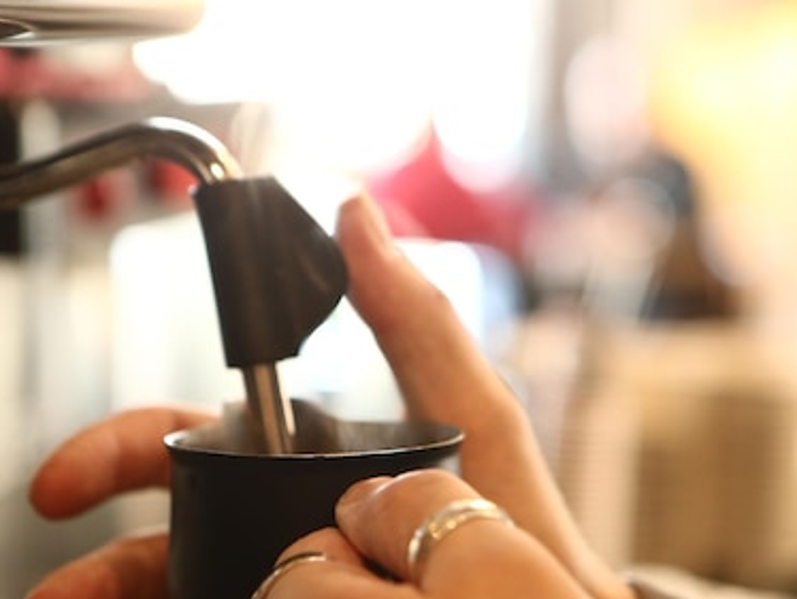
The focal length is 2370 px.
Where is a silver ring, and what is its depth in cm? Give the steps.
Location: (446, 527)
Edge pixels: (408, 557), (491, 502)
Apparent size = sqrt((491 - 408)^2 + (557 - 502)^2) = 100 px
True size: about 2.1 cm
Depth = focal length * true size / apparent size = 2370 * 2.1 / 100 = 49.8 cm
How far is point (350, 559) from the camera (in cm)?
49.5
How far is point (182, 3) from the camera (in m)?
0.527
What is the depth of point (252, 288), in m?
0.522
